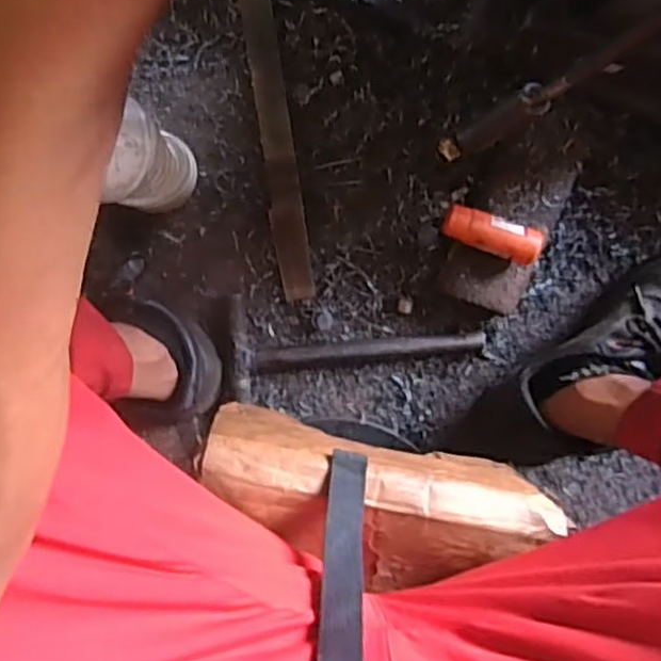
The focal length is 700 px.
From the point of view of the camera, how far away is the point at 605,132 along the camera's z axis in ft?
2.25

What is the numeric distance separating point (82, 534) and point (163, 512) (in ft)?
0.20

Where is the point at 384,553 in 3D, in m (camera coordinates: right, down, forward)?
(0.036, 0.157, 0.537)

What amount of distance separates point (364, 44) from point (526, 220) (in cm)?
23.8

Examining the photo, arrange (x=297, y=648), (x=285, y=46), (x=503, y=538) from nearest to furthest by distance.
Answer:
(x=297, y=648), (x=503, y=538), (x=285, y=46)

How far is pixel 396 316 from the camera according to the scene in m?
0.74

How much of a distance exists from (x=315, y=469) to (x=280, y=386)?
9.32 inches

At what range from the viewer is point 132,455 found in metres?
0.42

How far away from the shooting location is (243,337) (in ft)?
2.36

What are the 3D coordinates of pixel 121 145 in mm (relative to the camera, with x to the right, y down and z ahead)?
(-137, -121, 436)

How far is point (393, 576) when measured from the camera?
54.5 centimetres

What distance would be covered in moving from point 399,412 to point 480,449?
92 mm

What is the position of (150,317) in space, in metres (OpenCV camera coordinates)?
(-0.165, -0.013, 0.631)

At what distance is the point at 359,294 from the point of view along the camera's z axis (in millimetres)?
738

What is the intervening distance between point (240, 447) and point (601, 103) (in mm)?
466

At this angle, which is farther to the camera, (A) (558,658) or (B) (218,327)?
(B) (218,327)

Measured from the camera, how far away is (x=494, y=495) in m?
0.53

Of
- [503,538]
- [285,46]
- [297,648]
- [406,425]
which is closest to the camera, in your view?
[297,648]

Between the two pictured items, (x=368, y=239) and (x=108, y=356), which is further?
(x=368, y=239)

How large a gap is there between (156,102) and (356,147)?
214 mm

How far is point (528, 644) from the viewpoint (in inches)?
16.94

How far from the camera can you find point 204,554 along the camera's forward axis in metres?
0.42
